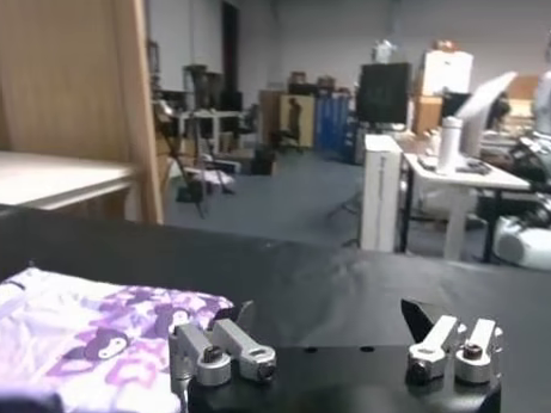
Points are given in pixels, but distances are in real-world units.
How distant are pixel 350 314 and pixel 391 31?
7851 mm

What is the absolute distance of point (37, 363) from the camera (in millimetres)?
333

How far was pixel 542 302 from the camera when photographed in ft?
1.631

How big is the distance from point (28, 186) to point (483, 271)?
1118 mm

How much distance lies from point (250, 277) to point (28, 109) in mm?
1638

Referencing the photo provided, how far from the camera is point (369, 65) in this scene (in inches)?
87.94

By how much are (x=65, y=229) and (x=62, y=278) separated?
0.996 ft

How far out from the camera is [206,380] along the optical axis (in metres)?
0.145

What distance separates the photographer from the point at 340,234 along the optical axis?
127.49 inches

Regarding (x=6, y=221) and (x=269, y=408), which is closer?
(x=269, y=408)

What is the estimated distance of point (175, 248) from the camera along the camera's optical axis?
662 mm

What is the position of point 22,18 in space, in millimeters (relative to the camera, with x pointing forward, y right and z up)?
(1661, -995, 742)

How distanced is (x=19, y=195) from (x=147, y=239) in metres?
0.526

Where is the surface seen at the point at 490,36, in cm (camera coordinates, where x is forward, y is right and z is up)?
(706.0, 402.0, 318.4)

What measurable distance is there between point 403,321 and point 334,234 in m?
2.804

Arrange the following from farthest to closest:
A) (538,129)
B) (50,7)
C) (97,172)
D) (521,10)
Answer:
(521,10) → (538,129) → (50,7) → (97,172)

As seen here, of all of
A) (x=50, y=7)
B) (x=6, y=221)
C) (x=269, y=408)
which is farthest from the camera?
(x=50, y=7)

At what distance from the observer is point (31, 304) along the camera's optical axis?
0.411m

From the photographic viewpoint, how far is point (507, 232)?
2.447 meters

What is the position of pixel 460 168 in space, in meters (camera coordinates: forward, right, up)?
(1.390, 0.680, 0.138)

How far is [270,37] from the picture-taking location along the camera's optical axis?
7.442 meters

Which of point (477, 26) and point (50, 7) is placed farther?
point (477, 26)

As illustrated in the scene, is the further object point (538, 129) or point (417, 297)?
point (538, 129)
